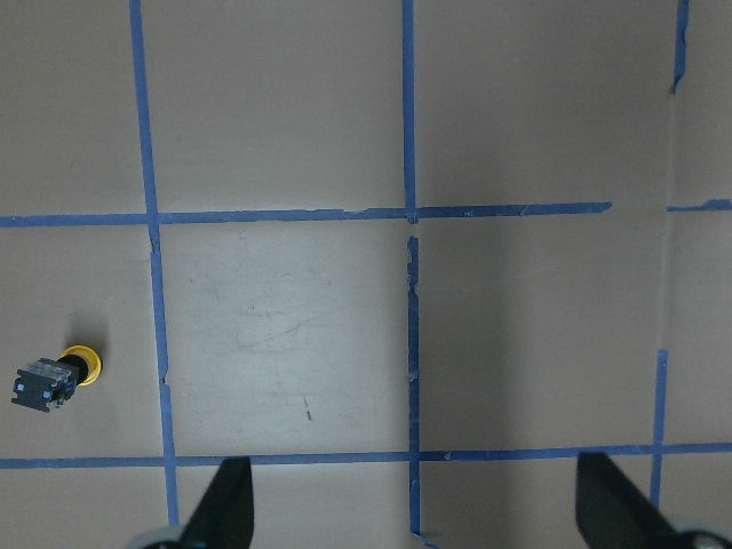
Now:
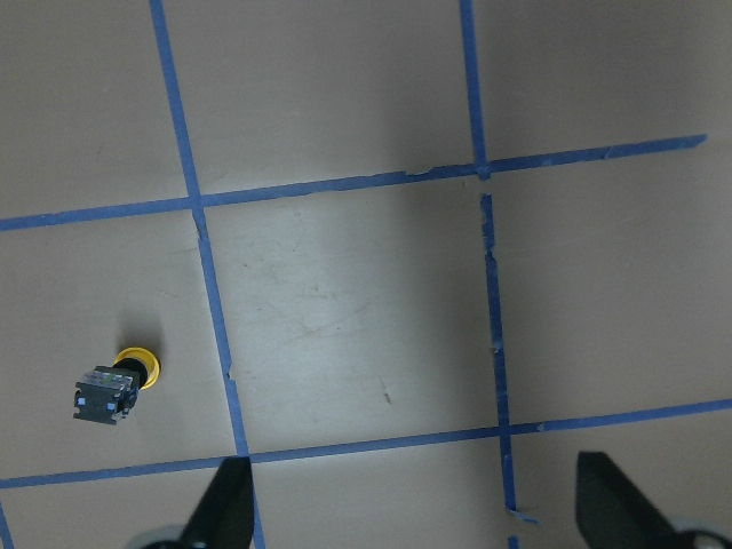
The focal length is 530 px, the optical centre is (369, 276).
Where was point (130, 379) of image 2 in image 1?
[69, 372]
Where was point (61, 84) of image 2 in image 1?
[44, 102]
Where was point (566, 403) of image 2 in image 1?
[474, 435]
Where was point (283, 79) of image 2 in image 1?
[241, 119]
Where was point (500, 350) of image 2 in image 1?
[415, 380]
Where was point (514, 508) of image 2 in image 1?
[418, 532]
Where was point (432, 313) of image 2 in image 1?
[357, 340]
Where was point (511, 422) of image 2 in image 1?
[421, 449]
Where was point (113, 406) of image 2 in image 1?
[49, 395]
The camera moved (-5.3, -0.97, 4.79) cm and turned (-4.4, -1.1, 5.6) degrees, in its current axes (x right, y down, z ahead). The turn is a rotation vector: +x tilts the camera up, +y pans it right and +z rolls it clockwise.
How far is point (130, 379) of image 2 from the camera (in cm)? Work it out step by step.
Same point in image 1: (69, 372)
Lens distortion: small
With the camera's turn undone = (69, 372) rotated by (4.4, 1.1, -5.6) degrees = (95, 357)
Shift in x = 95 - 130 = -35 px
Pixels from centre = 95 - 369 = -274 px
Depth = (focal length * move right - pixels from centre * move ahead) / shift = (530 * (-5.3) - (-274) * 4.79) / (-35) = (-2809 - (-1312.46)) / (-35) = -1496.54 / (-35) = 42.8 cm
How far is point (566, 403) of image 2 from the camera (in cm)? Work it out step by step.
Same point in image 1: (474, 435)
Lens distortion: small
With the camera's turn undone = (474, 435) rotated by (4.4, 1.1, -5.6) degrees = (495, 381)
Shift in x = 495 - 566 = -71 px
Pixels from centre = 495 - 369 = 126 px
Depth = (focal length * move right - pixels from centre * move ahead) / shift = (530 * (-5.3) - 126 * 4.79) / (-71) = (-2809 - 603.54) / (-71) = -3412.54 / (-71) = 48.1 cm
